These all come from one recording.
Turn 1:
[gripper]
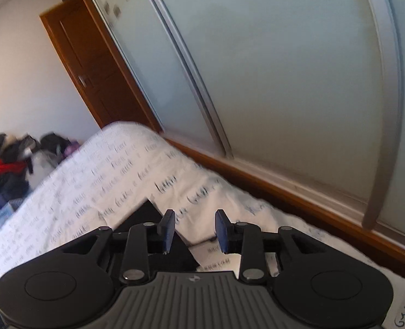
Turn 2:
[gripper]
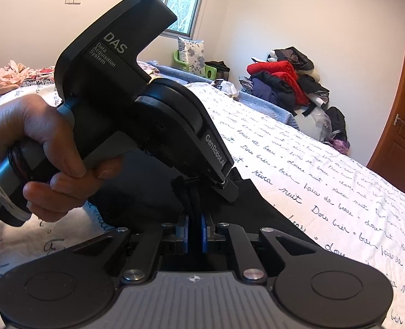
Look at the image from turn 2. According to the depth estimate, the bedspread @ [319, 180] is 16.9 inches from the camera.
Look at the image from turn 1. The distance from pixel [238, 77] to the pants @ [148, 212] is 21.7 inches.
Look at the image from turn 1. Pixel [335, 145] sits 18.9 inches from the camera.
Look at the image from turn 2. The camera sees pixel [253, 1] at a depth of 92.2 inches.
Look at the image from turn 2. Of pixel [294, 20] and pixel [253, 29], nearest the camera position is pixel [294, 20].
